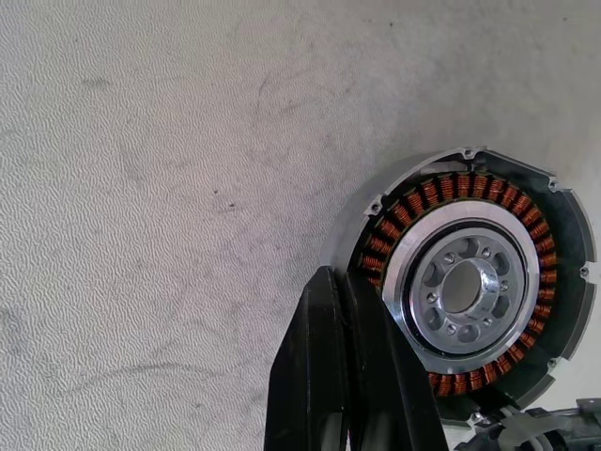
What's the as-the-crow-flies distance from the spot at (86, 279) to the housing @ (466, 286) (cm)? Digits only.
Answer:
12
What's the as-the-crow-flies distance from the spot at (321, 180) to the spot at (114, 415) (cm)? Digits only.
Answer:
11
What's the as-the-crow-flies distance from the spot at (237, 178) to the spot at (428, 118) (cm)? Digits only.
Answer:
9
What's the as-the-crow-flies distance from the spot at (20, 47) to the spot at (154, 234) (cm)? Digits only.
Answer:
7
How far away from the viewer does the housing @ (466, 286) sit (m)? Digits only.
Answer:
0.12
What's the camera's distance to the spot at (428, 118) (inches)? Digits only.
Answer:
6
